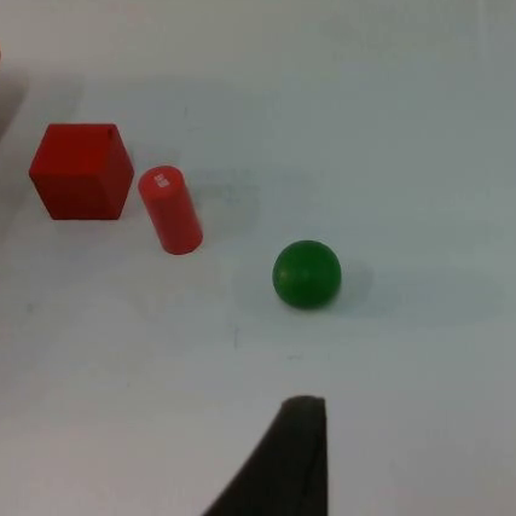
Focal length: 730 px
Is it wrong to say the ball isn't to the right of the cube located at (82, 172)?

Yes.

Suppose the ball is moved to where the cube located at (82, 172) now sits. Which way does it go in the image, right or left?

Left.

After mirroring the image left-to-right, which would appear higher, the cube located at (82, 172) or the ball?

The cube.

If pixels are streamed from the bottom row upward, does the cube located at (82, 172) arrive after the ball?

Yes.

